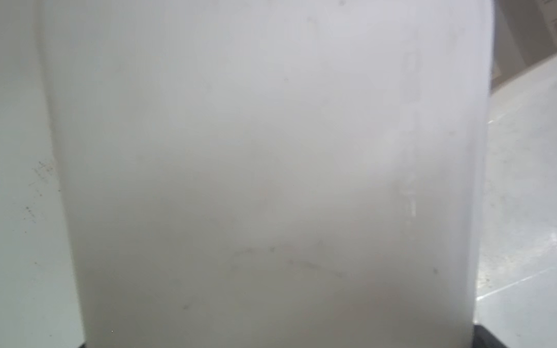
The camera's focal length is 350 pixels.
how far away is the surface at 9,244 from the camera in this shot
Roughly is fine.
Close to 0.28 m.
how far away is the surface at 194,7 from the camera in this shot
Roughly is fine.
Close to 0.06 m.
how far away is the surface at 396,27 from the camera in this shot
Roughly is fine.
Close to 0.06 m.
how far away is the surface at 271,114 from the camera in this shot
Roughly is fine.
Close to 0.07 m.
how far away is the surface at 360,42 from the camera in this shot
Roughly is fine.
Close to 0.06 m.
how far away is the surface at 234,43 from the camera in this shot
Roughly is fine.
Close to 0.06 m.
